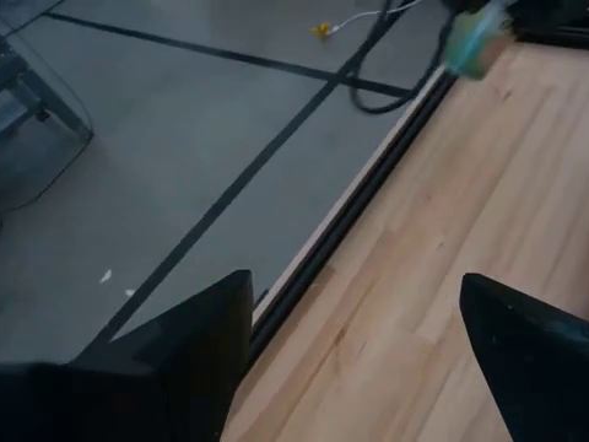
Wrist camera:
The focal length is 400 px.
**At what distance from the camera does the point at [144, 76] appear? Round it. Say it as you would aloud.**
two hundred eighty-nine centimetres

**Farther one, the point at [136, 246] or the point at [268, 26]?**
the point at [268, 26]

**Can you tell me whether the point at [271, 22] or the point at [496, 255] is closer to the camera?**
the point at [496, 255]

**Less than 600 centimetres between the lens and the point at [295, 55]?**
yes

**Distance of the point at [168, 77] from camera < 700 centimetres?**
yes

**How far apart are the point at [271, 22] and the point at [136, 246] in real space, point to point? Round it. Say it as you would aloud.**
one hundred ninety centimetres

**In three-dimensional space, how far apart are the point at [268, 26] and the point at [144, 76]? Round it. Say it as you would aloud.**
ninety-four centimetres

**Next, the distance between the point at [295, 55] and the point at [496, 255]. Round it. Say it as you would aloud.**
two hundred thirty-seven centimetres

